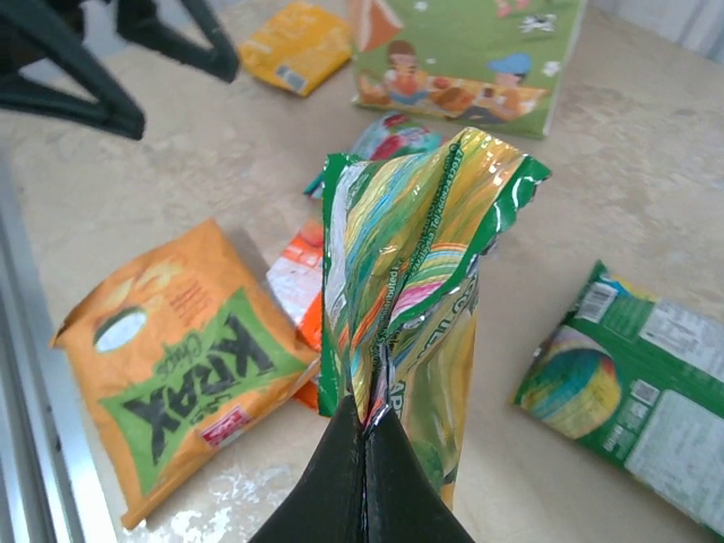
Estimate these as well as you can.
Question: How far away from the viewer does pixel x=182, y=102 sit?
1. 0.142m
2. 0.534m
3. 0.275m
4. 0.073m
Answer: 2

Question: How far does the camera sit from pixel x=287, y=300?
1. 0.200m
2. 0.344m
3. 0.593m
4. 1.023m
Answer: 2

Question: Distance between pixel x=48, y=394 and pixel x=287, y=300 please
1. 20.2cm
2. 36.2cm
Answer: 1

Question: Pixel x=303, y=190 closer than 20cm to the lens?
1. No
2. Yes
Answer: 1

